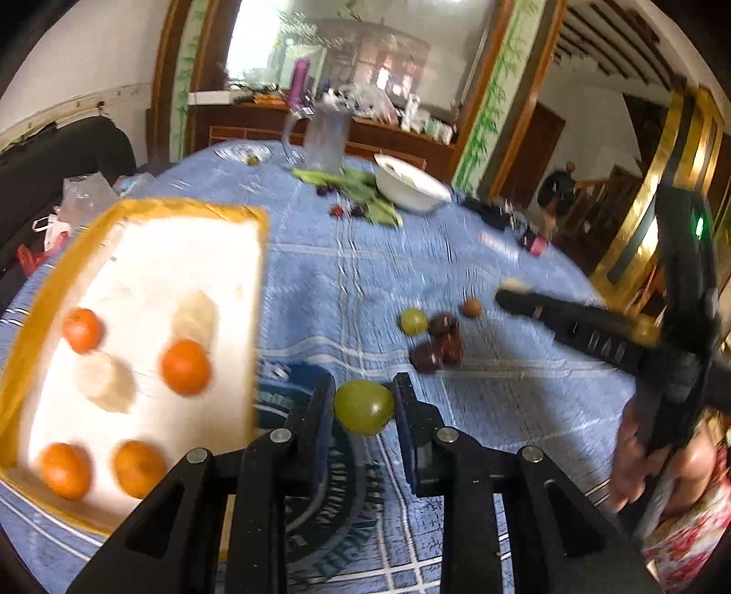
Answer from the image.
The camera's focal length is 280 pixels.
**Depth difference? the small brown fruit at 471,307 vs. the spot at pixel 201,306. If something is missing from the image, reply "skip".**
4.4 inches

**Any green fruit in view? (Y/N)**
Y

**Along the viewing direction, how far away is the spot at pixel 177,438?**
5.1 inches

